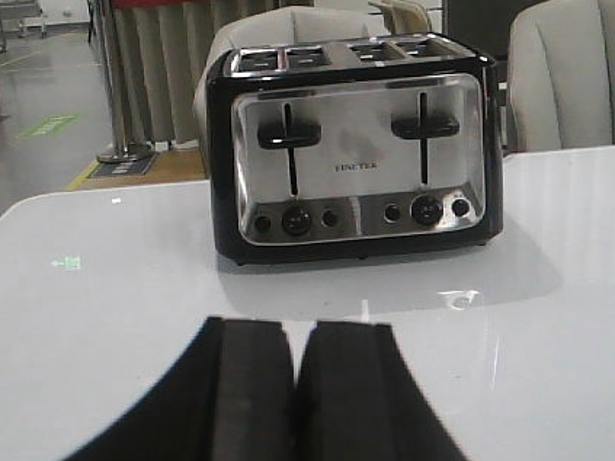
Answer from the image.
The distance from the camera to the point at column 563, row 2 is 135.2 cm.
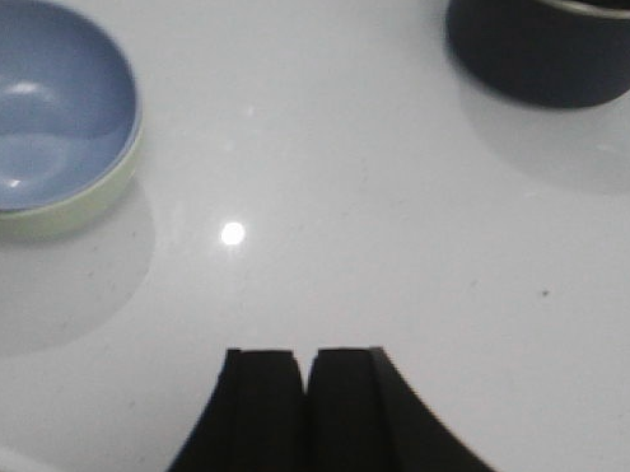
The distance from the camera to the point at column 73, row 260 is 37.6 cm.
